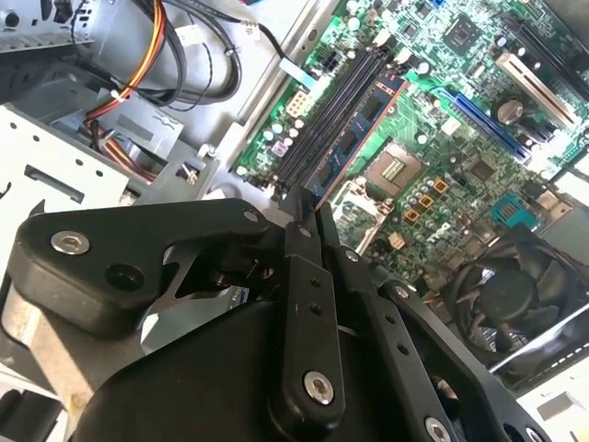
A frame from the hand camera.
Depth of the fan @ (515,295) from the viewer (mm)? About 270 millimetres
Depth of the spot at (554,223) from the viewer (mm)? About 308 millimetres
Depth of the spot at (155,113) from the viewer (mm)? About 263 millimetres
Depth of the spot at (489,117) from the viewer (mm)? About 304 millimetres
